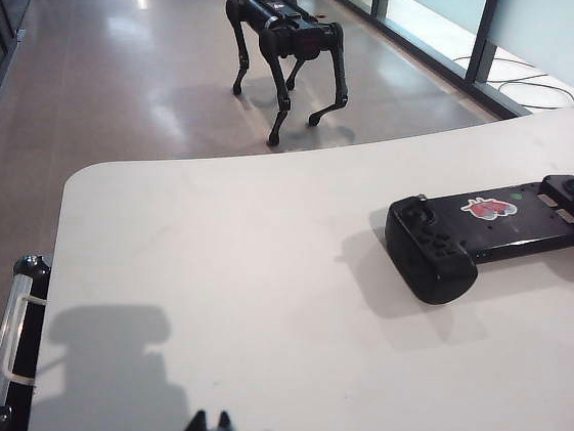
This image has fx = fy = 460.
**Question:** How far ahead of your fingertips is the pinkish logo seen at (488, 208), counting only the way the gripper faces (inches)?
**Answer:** 13.5

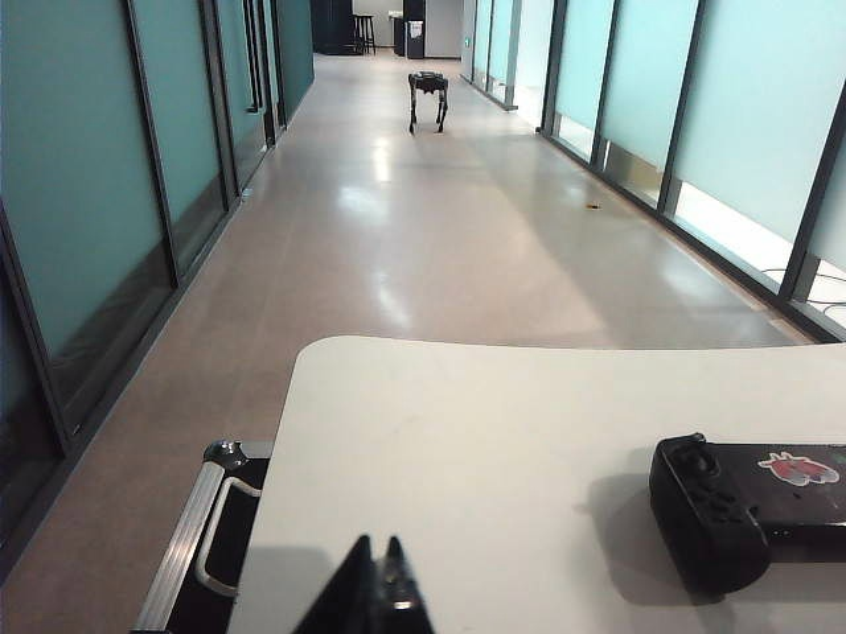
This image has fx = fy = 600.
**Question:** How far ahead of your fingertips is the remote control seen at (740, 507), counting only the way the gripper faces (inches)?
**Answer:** 7.9

